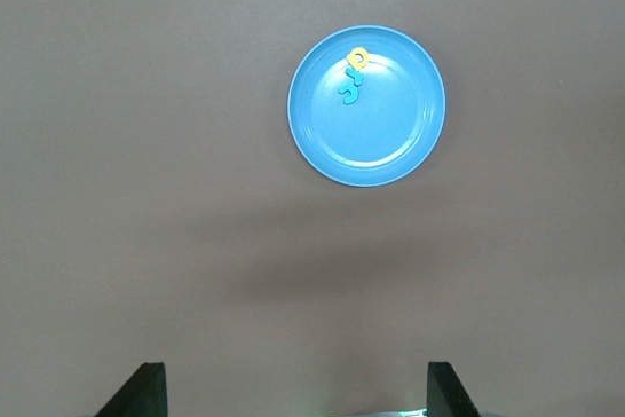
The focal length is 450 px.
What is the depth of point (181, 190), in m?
0.59
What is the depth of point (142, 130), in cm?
57.2
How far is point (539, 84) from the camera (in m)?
0.58
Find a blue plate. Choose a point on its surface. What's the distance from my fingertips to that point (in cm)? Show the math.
Where the fingertips would meet: at (298, 372), depth ≈ 16.4 cm
Blue plate: at (370, 141), depth ≈ 57.9 cm
Ahead = object depth - fingertip depth = 57.9 - 16.4 = 41.5 cm
Right of the fingertips ≈ 6.8 cm
Down from the fingertips ≈ -14.4 cm
Distance = √(ahead² + right² + down²) = √(41.5² + 6.8² + (-14.4)²) = 44.5 cm
